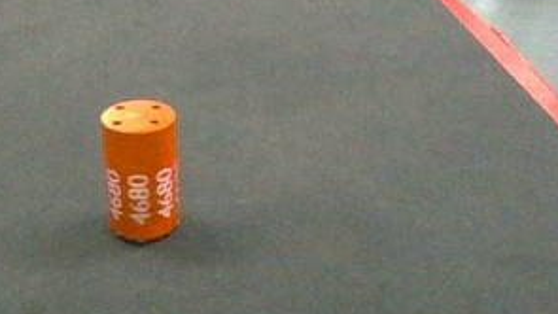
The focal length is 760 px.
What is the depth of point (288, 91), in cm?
68.8
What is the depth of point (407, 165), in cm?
56.3
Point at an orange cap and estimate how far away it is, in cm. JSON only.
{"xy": [139, 127], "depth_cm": 43.4}
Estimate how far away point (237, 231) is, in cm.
47.9
